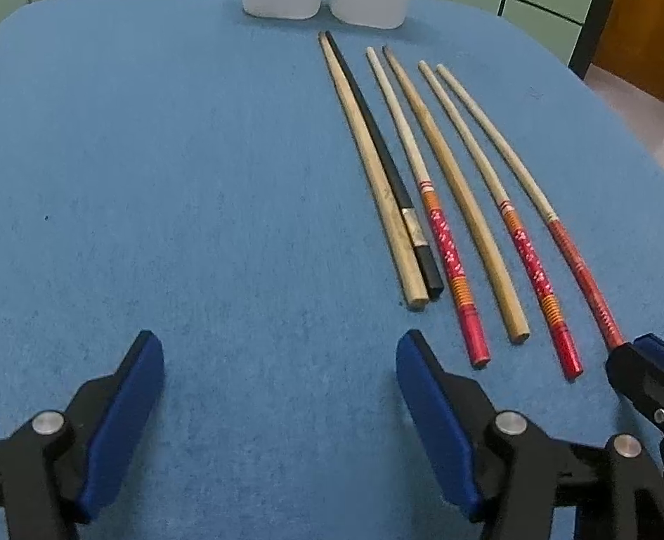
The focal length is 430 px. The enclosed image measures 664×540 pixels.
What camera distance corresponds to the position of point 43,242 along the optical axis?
0.145 meters

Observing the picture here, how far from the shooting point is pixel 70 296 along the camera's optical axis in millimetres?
133

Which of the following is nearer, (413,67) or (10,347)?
(10,347)

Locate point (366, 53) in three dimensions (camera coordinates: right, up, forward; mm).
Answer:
(28, 153, 281)

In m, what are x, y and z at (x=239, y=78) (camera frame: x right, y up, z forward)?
(-0.054, 0.115, 0.238)

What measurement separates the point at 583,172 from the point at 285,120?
0.184m

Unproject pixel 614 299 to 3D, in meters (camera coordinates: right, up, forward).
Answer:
(0.132, -0.017, 0.170)

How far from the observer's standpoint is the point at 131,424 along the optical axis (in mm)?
83

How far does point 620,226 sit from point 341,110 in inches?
6.84

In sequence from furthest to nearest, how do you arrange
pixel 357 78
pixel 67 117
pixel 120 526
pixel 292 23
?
pixel 292 23, pixel 357 78, pixel 67 117, pixel 120 526

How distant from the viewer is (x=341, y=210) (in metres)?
0.178

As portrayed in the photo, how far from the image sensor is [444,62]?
11.64 inches

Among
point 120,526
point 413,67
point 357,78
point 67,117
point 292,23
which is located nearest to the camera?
point 120,526

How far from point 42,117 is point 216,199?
0.434 feet

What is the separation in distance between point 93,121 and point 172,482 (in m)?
0.187

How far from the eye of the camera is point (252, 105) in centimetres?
22.1

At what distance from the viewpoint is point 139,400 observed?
0.294 ft

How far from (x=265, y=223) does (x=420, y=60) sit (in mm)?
206

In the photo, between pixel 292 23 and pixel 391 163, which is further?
pixel 292 23

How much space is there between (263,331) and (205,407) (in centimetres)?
3.2

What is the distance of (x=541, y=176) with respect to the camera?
0.716 feet

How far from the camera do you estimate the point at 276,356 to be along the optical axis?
0.133 metres
